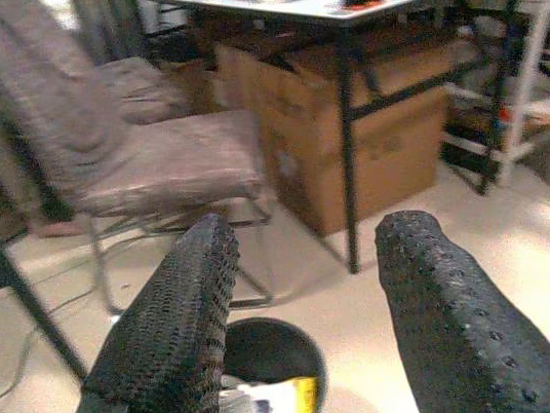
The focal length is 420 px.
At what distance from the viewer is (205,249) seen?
7.9cm

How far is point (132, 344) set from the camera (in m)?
0.061

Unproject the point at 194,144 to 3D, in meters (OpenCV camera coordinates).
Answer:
(-0.199, -0.154, 1.041)

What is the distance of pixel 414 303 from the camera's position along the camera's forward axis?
0.259 ft

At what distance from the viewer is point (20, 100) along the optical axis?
0.826m

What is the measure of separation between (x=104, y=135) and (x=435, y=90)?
92.6 centimetres

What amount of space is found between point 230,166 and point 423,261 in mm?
869

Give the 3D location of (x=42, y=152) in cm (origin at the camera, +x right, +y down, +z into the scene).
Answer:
(-48.6, -11.3, 87.1)

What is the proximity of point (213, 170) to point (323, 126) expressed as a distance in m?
0.337

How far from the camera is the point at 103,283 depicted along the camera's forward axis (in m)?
1.095

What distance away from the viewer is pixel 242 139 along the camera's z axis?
1030mm

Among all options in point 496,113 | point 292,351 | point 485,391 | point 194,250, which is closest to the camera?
point 485,391

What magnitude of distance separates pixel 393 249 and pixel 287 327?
2.351 feet

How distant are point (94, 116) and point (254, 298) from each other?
631 millimetres

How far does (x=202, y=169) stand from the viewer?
93.5 centimetres

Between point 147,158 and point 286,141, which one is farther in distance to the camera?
point 286,141

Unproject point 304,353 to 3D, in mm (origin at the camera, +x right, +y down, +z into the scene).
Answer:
(54, 269, 769)

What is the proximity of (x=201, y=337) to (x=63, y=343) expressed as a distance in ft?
2.680

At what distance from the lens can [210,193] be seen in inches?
36.02

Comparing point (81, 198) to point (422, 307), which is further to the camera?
point (81, 198)

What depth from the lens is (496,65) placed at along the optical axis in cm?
119.3

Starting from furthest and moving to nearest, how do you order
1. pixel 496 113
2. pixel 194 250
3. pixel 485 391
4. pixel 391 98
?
pixel 496 113 > pixel 391 98 > pixel 194 250 > pixel 485 391

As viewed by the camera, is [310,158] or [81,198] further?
[310,158]
